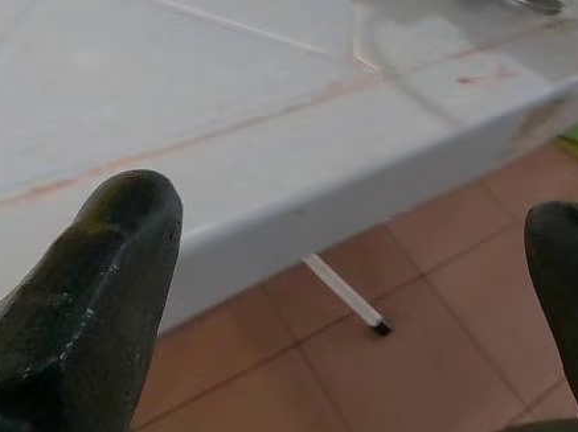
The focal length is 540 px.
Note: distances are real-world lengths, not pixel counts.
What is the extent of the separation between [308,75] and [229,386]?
2.520 ft

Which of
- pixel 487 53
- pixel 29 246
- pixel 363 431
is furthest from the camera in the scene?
pixel 363 431

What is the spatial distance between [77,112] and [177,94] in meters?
0.029

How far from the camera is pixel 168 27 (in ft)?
0.603

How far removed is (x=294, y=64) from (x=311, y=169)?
0.049 m

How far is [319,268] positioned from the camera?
3.094ft

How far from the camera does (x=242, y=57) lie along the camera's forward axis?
0.179 meters

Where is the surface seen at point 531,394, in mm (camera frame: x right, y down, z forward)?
(407, 300, 899)

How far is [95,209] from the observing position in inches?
3.27

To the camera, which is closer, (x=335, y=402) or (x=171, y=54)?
(x=171, y=54)

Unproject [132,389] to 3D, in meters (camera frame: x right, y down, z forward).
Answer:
(-0.023, 0.025, 0.080)

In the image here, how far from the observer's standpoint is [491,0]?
22.2 cm

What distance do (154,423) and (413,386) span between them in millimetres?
414

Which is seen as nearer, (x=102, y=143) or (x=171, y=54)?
(x=102, y=143)

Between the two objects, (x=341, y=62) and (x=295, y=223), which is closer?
(x=295, y=223)

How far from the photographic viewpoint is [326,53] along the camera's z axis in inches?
7.38

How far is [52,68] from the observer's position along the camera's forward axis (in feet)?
0.533

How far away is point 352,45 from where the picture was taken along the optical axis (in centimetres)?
19.2

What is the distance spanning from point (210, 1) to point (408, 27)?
0.077 m

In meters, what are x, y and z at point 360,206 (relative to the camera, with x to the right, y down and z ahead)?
(0.023, -0.003, 0.171)

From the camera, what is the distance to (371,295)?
3.216 ft

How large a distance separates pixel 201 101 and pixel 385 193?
0.215 feet

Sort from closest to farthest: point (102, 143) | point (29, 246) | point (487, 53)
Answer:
point (29, 246) → point (102, 143) → point (487, 53)
